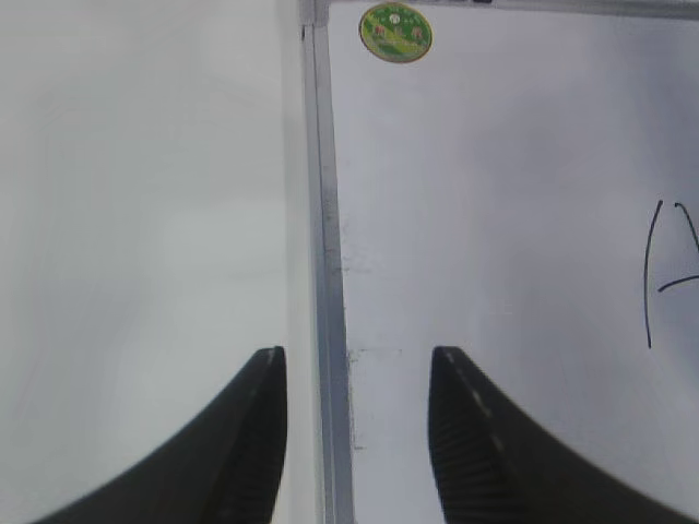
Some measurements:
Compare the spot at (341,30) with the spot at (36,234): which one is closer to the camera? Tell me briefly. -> It's the spot at (36,234).
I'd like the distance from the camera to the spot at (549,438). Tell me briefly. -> Approximately 82 mm.
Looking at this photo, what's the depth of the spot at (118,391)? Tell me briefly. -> I'd say 293 mm.
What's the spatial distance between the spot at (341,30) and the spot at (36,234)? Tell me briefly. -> That's roughly 240 mm.
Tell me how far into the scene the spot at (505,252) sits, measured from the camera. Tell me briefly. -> That's 344 mm.
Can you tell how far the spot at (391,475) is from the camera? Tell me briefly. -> It's roughly 291 mm from the lens.
